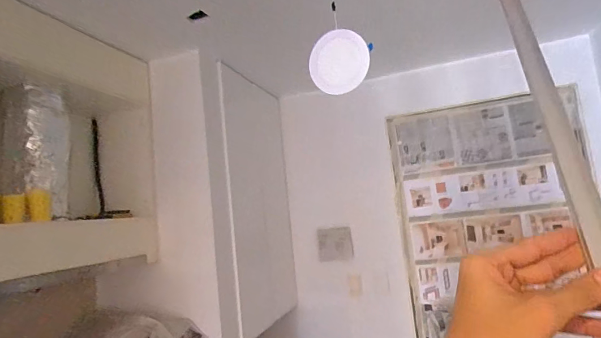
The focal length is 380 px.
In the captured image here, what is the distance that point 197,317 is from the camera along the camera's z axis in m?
1.657

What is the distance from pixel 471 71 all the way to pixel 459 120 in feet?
1.120

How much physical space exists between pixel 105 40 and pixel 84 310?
119.9 cm

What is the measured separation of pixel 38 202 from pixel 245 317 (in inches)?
42.85

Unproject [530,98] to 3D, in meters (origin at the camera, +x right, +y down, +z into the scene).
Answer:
(1.324, -0.409, 2.181)

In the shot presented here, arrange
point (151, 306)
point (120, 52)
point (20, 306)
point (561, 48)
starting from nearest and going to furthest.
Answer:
point (20, 306) < point (151, 306) < point (120, 52) < point (561, 48)

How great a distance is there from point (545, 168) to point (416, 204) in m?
0.721

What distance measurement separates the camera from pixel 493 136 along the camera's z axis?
7.268 feet

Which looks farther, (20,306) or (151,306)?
(151,306)

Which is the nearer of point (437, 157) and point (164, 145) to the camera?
point (164, 145)

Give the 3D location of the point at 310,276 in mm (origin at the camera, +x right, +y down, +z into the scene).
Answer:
(68, 735, 2597)

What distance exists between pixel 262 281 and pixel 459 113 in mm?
1545

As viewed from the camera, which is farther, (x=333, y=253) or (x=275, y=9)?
(x=333, y=253)

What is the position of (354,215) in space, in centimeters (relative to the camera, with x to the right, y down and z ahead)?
(36.9, 31.5, 259.1)

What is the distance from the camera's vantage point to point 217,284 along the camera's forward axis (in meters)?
1.715

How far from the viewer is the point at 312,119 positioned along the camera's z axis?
2.595m

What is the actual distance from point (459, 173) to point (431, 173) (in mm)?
155

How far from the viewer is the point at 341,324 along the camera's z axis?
249.8cm

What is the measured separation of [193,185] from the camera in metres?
1.818

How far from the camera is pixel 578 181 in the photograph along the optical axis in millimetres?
2058

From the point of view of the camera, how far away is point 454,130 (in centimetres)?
228.7

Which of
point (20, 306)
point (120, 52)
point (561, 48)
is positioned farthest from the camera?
point (561, 48)

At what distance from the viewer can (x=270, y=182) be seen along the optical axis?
2.462 meters
